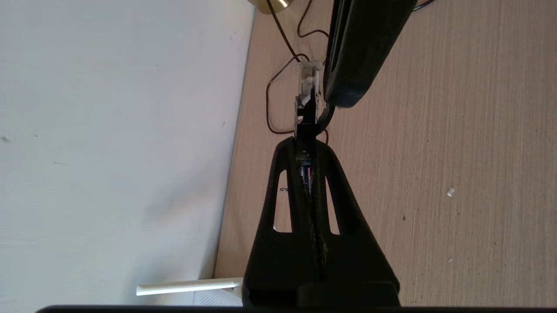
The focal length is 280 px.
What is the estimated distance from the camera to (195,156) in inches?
20.57

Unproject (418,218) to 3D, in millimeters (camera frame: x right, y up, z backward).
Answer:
(178, -74, -356)

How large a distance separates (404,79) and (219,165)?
1.194 ft

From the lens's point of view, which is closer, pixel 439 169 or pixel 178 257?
pixel 439 169

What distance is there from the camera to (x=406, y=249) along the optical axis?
1.172 ft

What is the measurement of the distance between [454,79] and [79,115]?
50.2 cm

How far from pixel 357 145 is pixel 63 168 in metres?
0.407

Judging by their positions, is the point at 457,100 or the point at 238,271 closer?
the point at 457,100

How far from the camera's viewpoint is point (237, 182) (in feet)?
1.832

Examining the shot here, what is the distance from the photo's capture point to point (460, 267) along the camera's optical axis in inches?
12.64

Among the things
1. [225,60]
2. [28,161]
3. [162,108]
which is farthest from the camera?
[225,60]

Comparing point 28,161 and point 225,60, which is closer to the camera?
point 28,161

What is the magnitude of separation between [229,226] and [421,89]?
1.318ft

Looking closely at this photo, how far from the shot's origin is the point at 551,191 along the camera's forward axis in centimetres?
28.6

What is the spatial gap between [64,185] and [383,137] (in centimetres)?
43.9

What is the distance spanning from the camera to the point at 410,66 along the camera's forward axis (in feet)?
1.320

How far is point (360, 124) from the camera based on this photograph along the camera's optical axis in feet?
1.409

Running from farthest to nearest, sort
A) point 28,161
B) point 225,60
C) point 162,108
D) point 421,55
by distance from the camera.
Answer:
point 225,60, point 162,108, point 421,55, point 28,161

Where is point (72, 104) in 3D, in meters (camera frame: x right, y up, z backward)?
(-0.275, 0.075, -0.374)

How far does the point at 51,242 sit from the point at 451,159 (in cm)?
51.6

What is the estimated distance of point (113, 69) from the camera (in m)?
0.413

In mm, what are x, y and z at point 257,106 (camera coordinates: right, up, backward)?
(-42, 109, -571)

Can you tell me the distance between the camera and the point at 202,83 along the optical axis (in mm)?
534
